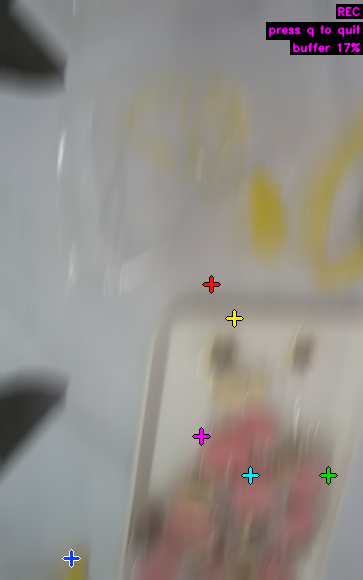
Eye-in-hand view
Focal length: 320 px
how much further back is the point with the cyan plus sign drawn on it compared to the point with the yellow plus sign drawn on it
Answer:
5.0 centimetres
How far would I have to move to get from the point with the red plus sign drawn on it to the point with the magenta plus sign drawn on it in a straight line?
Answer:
14.8 centimetres
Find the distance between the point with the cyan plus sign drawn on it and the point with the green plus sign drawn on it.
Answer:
10.1 centimetres
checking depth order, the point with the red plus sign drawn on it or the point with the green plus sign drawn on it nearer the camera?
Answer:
the point with the red plus sign drawn on it
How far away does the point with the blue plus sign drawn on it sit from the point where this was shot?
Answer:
36.1 centimetres
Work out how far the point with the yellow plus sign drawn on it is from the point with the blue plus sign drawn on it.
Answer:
27.2 centimetres
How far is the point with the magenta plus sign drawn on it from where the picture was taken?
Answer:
32.8 centimetres
